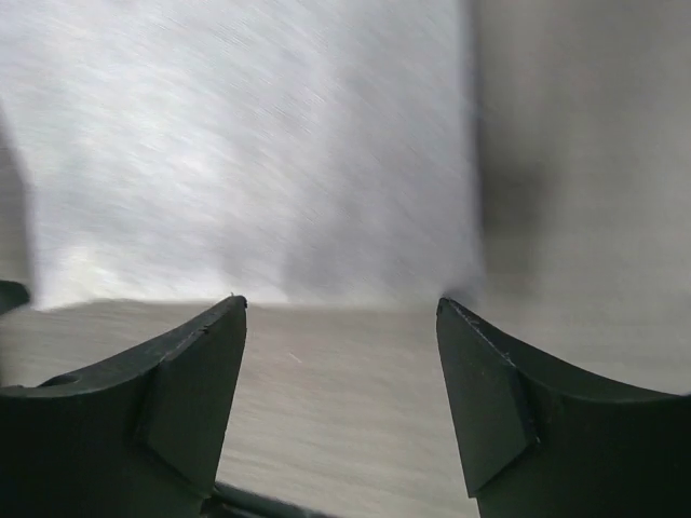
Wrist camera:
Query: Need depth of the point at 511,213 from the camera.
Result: 155 millimeters.
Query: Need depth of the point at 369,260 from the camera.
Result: 185 millimeters.
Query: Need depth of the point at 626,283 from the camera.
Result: 146 millimeters.
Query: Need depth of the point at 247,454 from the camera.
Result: 264 millimeters.
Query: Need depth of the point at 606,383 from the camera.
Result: 76 millimeters.
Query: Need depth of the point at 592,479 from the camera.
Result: 61 millimeters.
